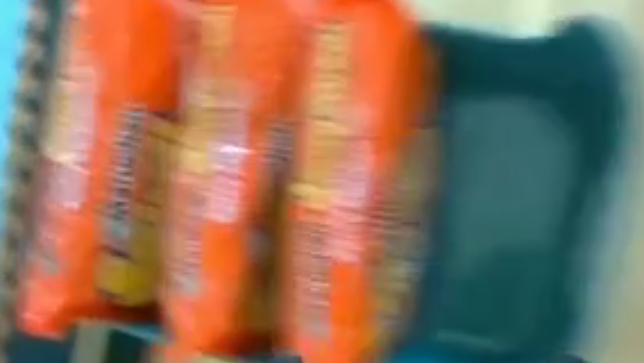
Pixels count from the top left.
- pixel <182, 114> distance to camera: 262 millimeters.
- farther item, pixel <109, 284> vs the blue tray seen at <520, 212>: The blue tray seen at <520, 212>.
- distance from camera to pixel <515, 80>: 317 millimeters.
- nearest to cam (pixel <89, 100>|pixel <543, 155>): Pixel <89, 100>.
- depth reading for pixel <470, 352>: 313 millimeters.
